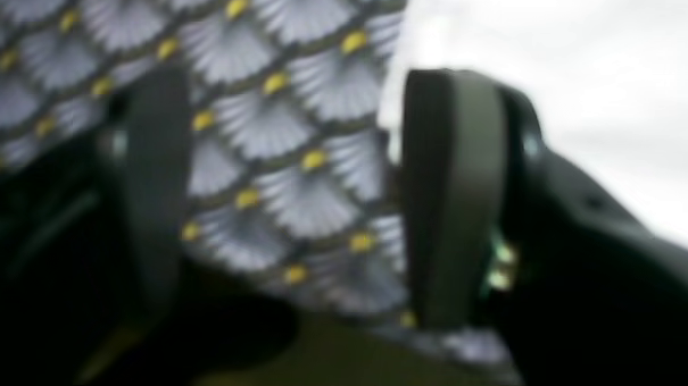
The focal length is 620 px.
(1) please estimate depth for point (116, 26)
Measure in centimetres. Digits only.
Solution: 20.1
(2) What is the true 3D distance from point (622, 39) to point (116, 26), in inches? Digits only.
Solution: 6.2
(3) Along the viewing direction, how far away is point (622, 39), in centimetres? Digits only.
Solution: 17.3
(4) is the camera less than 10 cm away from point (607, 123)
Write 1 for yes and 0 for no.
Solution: 0
